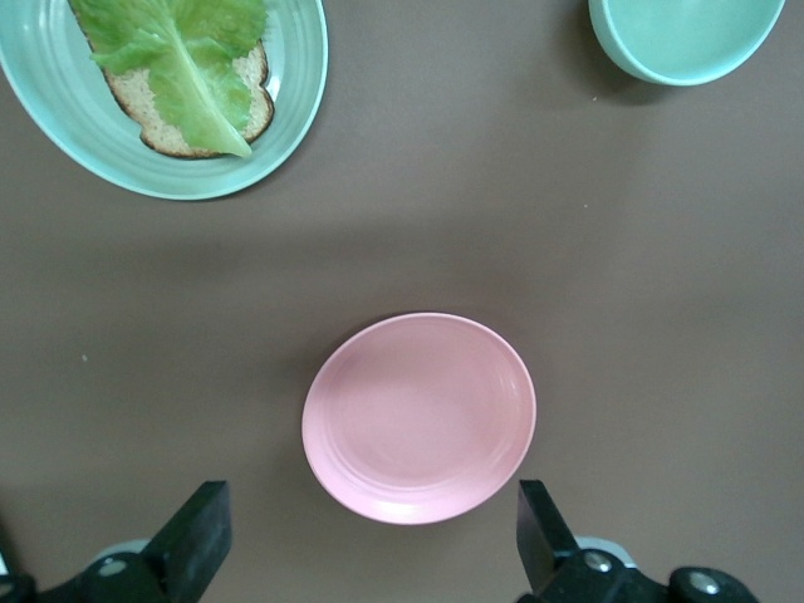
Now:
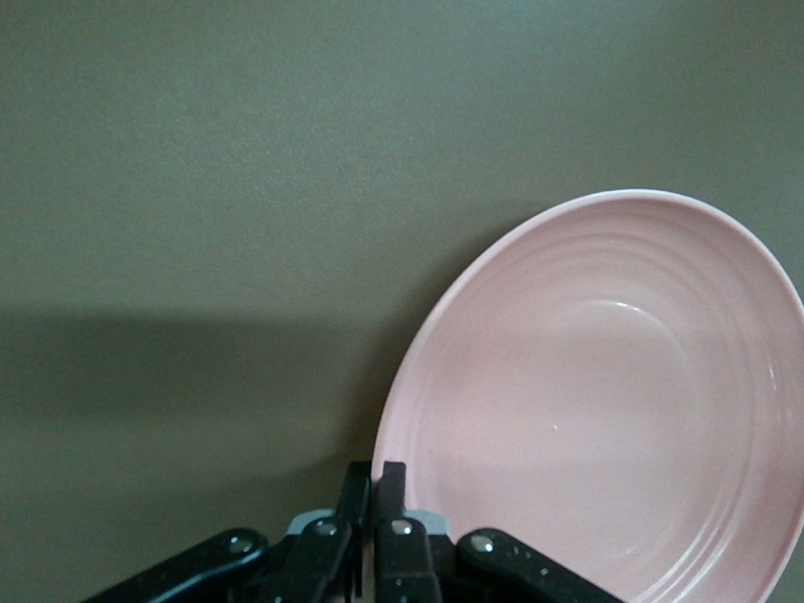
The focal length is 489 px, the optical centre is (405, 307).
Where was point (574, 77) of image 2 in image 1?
[395, 242]
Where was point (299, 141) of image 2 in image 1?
[276, 303]
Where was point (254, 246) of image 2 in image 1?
[268, 345]
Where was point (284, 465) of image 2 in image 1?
[297, 421]
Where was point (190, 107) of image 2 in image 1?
[234, 302]
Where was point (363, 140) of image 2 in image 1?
[302, 296]
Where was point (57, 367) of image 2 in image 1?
[211, 397]
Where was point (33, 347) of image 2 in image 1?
[203, 391]
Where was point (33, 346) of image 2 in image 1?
[203, 391]
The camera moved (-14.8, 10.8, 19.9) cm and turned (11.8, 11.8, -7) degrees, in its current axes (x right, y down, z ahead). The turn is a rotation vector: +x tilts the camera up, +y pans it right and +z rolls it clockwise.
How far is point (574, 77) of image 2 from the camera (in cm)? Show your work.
Match in image 1: (395, 242)
Lens distortion: small
Corrected for the turn = (395, 242) rotated by (-11.8, -11.8, 7) degrees = (295, 336)
Shift in x = 295 - 574 = -279 px
Pixels from centre = 295 - 405 = -110 px
Depth = (focal length · move right - pixels from centre · move ahead) / shift = (489 · (-14.8) - (-110) · 19.9) / (-279) = (-7237.2 - (-2189)) / (-279) = -5048.2 / (-279) = 18.1 cm
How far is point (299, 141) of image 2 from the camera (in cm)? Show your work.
Match in image 1: (276, 303)
Lens distortion: small
Corrected for the turn = (276, 303) rotated by (-11.8, -11.8, 7) degrees = (152, 385)
Shift in y = 385 - 141 = 244 px
Pixels from centre = 385 - 307 = 78 px
Depth = (focal length · move down - pixels from centre · move ahead) / shift = (489 · 10.8 - 78 · 19.9) / 244 = (5281.2 - 1552.2) / 244 = 3729 / 244 = 15.3 cm
